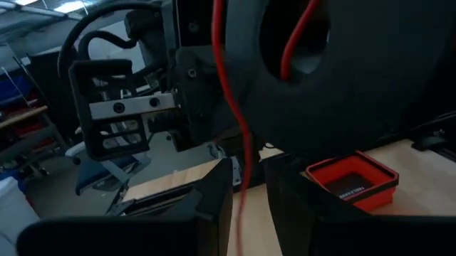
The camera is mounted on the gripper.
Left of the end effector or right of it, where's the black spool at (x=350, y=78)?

right

